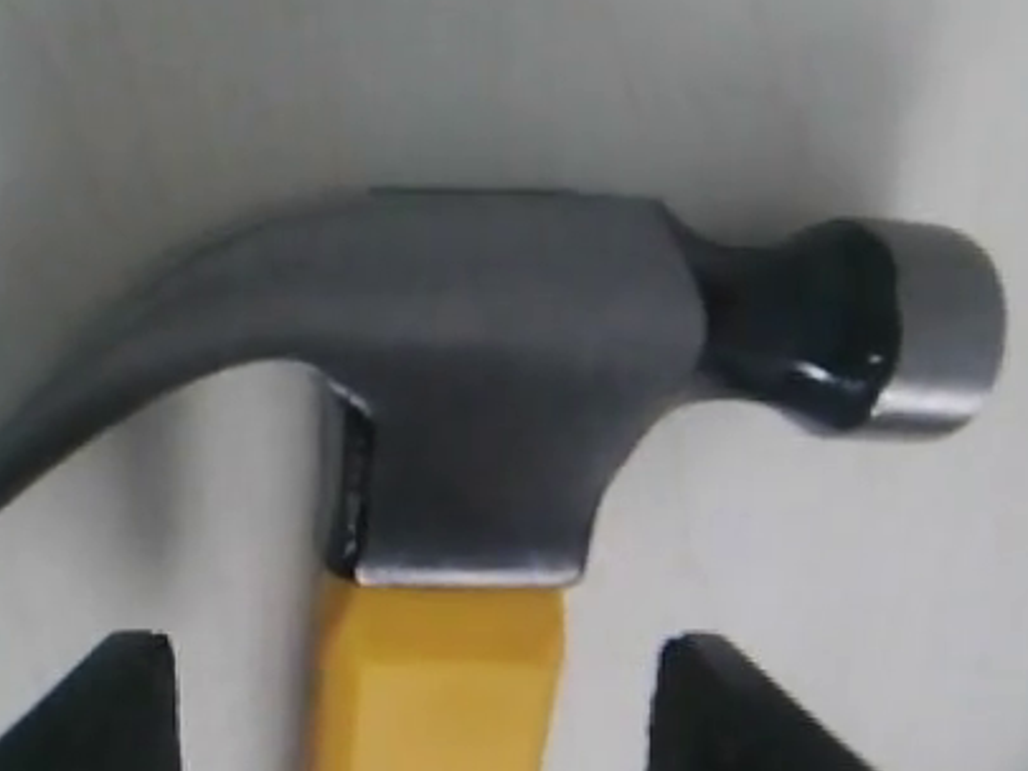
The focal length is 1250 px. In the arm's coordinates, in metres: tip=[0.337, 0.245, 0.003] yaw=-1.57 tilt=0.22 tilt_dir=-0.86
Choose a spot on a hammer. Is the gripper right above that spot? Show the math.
Hammer: at (498, 338)
Where the gripper would land: (407, 710)
Error right in the image ≈ 0.007 m
Error up in the image ≈ 0.036 m
Image right, in the arm's axes = (cos(yaw), sin(yaw)) = (cos(-1.57), sin(-1.57)) = (0.001, -1.000)
Image up, in the arm's axes = (-sin(yaw), cos(yaw)) = (1.000, 0.001)
Move = error right · image right + error up · image up = 0.007 · (0.001, -1.000) + 0.036 · (1.000, 0.001) = (0.036, -0.007) m
Target = tip + move = (0.337, 0.245) + (0.036, -0.007) = (0.373, 0.238) m
Length of the move = √(0.036² + (-0.007)²) = 0.037 m
Lined up (within 0.02 m)? 0.037 ≥ 0.02, so no
